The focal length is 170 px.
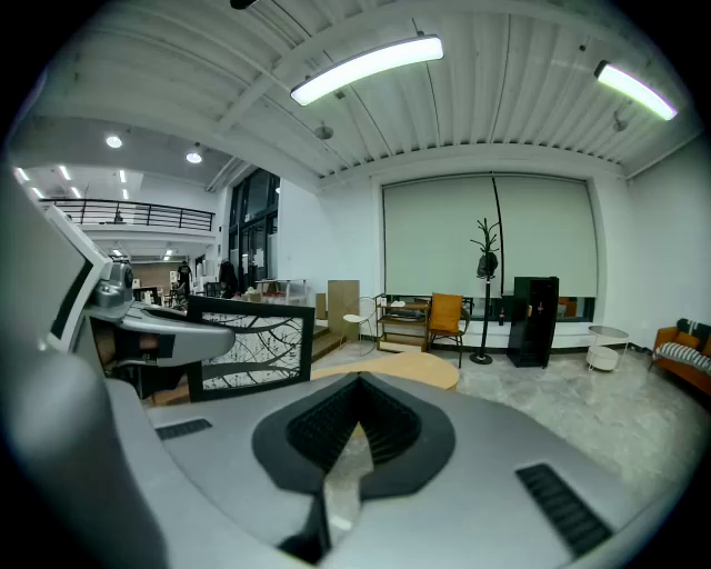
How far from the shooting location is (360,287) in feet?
8.98

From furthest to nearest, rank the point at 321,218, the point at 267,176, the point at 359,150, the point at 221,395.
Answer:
1. the point at 267,176
2. the point at 321,218
3. the point at 359,150
4. the point at 221,395

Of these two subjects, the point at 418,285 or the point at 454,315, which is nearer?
the point at 454,315

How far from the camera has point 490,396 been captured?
1.15m

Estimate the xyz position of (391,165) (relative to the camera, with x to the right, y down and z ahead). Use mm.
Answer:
(500, -1920, 2221)

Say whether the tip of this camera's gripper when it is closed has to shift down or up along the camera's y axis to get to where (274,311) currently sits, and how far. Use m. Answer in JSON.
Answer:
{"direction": "up", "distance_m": 0.026}

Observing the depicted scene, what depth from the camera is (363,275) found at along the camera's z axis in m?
2.70

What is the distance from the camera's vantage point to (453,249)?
221.9cm

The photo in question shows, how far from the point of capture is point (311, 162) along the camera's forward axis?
231.8 centimetres

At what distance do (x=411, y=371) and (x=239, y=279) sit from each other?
5.42 meters

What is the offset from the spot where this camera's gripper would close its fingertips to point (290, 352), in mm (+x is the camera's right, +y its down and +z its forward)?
(-81, 30, 90)

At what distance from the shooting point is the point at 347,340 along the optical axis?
2.78 metres

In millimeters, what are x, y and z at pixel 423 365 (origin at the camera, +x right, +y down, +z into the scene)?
(450, 537, 1065)

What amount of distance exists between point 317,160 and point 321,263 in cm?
180.1

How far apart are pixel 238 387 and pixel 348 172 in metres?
3.21

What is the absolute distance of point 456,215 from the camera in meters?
2.16

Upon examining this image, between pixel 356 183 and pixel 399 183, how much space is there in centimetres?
75.1

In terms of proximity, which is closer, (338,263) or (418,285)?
(418,285)

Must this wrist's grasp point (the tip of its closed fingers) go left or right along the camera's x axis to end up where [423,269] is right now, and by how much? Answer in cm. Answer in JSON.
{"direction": "right", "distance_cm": 99.1}

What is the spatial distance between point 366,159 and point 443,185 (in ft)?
4.32

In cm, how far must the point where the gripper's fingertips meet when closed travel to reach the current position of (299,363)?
13.3

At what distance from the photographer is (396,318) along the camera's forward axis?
96.00 inches

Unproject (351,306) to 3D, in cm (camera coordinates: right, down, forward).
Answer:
(-13.2, 30.2, 279.8)

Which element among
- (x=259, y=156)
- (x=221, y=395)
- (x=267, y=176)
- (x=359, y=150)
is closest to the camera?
(x=221, y=395)

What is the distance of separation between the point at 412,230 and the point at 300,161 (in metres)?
2.17

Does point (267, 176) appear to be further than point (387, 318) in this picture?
Yes

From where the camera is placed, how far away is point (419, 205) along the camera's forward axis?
2.39 m
